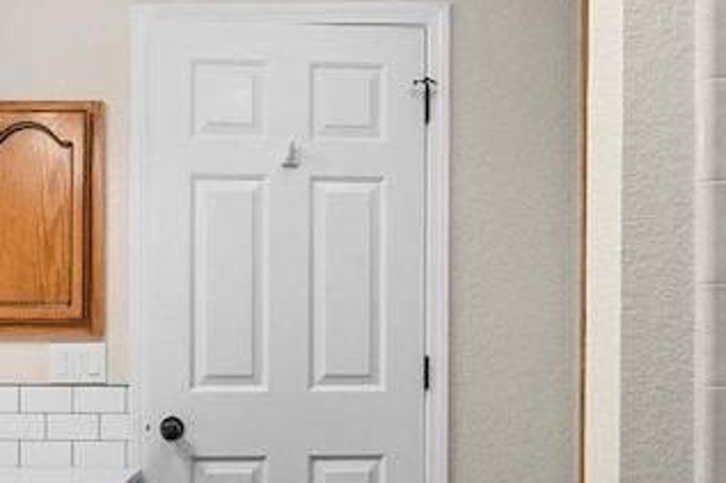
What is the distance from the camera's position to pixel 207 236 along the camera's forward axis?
6.39ft

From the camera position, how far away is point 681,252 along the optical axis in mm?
1070

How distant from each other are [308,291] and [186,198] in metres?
0.44

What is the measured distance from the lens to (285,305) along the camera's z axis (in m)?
1.95

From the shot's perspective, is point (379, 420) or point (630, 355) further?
point (379, 420)

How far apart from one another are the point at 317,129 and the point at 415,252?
454 millimetres

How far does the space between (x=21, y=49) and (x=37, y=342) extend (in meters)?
0.86

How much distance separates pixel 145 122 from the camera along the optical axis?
1972 millimetres

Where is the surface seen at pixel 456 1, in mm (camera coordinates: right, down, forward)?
(256, -680, 2133)

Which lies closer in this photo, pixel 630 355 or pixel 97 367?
pixel 630 355

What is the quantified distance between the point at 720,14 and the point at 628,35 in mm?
124

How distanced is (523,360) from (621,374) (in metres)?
1.00

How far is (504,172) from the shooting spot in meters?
2.08

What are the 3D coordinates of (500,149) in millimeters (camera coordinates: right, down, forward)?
(384, -251, 2087)

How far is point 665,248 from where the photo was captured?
1066mm

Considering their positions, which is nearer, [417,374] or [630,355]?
[630,355]

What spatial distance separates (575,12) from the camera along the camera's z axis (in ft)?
7.11

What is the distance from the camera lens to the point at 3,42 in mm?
1991

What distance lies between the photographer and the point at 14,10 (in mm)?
2009

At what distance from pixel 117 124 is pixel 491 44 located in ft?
3.64

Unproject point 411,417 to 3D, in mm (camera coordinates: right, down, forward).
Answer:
(134, 516, 1962)
